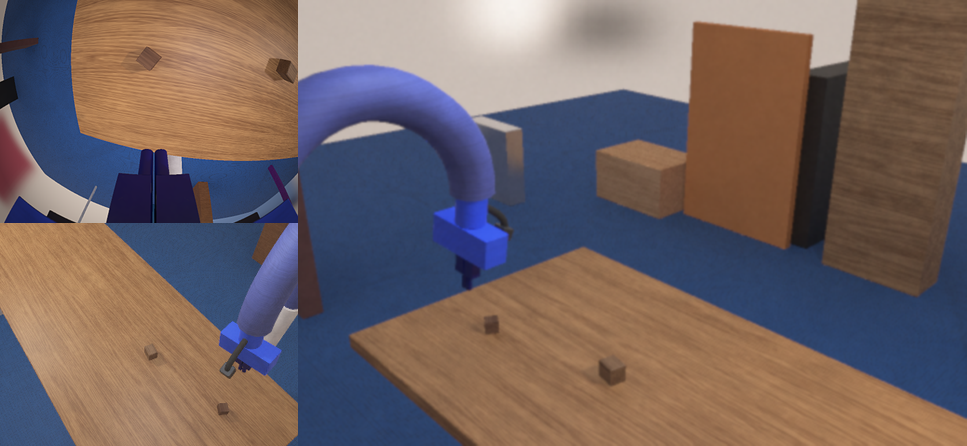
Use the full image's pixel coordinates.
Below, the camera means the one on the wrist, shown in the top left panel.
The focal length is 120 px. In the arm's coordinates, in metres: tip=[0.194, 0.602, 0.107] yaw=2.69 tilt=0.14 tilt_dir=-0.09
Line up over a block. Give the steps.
Block: at (283, 70)
Going straight down, the gripper lands at: (163, 98)
Error right in the picture ≈ 0.240 m
Error up in the picture ≈ 0.090 m
Picture right, in the arm's axes = (cos(yaw), sin(yaw)) = (cos(2.69), sin(2.69)) = (-0.900, 0.436)
Picture up, in the arm's axes = (-sin(yaw), cos(yaw)) = (-0.436, -0.900)
Move = error right × picture right + error up × picture up = 0.240 × (-0.900, 0.436) + 0.090 × (-0.436, -0.900) = (-0.255, 0.024) m
Target = tip + move = (0.194, 0.602) + (-0.255, 0.024) = (-0.061, 0.626) m
Distance to move = √((-0.255)² + 0.024²) = 0.256 m
Lined up before the move (within 0.02 m)? 0.256 ≥ 0.02, so no
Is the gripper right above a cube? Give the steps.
Cube: at (148, 58)
Going straight down, the gripper lands at: (163, 98)
Error right in the picture ≈ -0.021 m
Error up in the picture ≈ 0.072 m
Picture right, in the arm's axes = (cos(yaw), sin(yaw)) = (cos(2.69), sin(2.69)) = (-0.900, 0.436)
Picture up, in the arm's axes = (-sin(yaw), cos(yaw)) = (-0.436, -0.900)
Move = error right × picture right + error up × picture up = -0.021 × (-0.900, 0.436) + 0.072 × (-0.436, -0.900) = (-0.012, -0.074) m
Target = tip + move = (0.194, 0.602) + (-0.012, -0.074) = (0.182, 0.528) m
Distance to move = √((-0.012)² + (-0.074)²) = 0.075 m
Lined up (within 0.02 m)? 0.075 ≥ 0.02, so no
